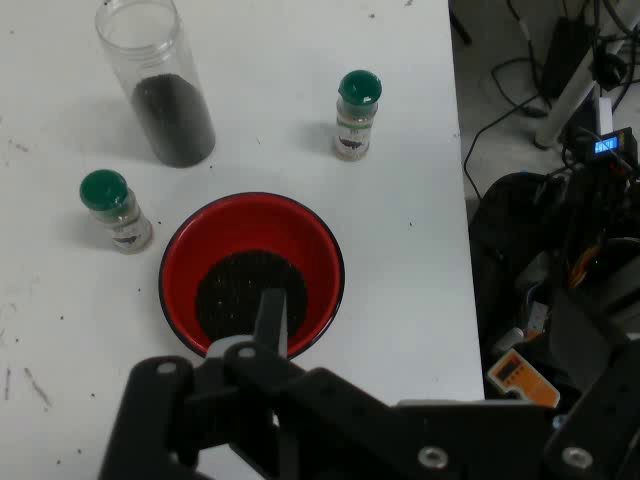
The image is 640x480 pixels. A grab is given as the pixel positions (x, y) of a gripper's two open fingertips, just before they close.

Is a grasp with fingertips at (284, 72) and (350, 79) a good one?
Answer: No

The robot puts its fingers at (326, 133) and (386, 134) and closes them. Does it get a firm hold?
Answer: No

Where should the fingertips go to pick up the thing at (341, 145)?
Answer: [[325, 102], [389, 109]]

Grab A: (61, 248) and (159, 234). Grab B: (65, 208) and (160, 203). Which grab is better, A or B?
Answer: B

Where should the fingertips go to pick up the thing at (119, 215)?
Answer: [[83, 223], [143, 184]]

